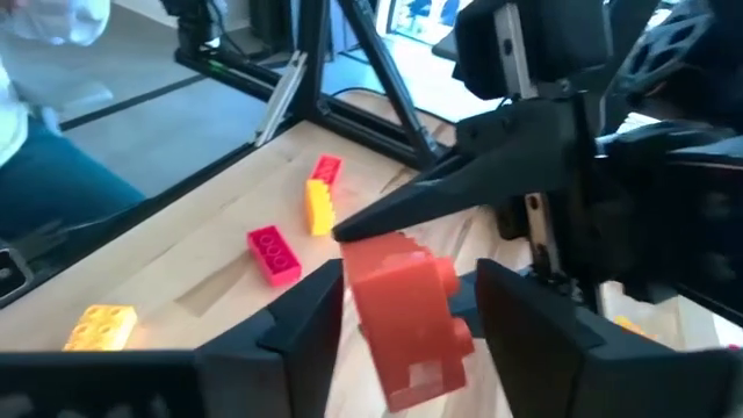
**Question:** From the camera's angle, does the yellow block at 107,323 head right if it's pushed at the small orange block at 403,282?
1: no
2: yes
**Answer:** 2: yes

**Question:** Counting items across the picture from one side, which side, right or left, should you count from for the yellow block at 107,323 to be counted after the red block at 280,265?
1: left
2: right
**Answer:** 2: right

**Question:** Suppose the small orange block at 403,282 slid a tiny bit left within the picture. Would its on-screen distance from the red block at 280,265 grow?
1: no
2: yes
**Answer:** 1: no

